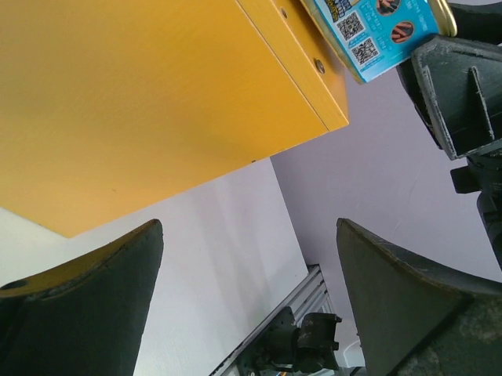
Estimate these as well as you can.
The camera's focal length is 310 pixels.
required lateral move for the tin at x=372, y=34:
Right
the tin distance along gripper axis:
79 mm
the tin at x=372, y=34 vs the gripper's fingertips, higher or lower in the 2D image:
Higher
